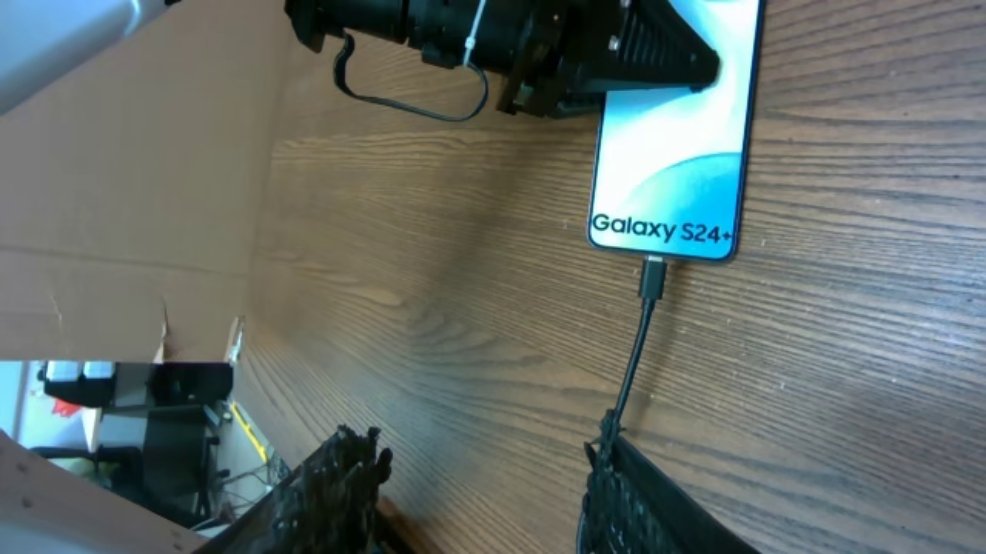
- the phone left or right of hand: right
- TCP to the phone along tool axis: 8.0 in
